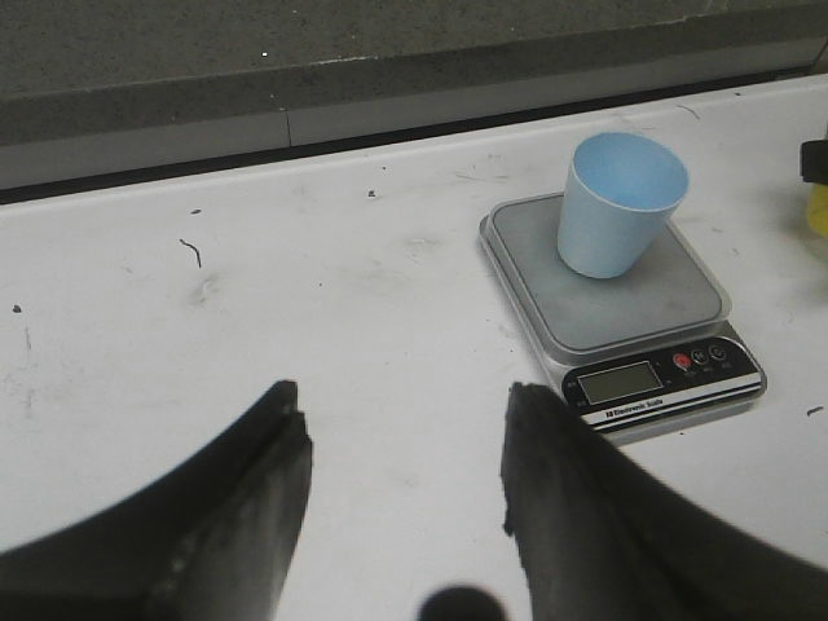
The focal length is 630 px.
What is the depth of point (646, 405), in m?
0.41
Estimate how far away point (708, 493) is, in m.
0.40
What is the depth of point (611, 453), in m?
0.09
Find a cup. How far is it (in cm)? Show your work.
Location: (628, 181)
Opposite edges: (569, 265), (651, 139)
Apparent span = √((651 − 569)² + (265 − 139)²) = 150 px
Physical span ≈ 9.9 cm
Depth = focal length × physical span ÷ apparent span = 630 × 9.9 ÷ 150 = 41.6 cm
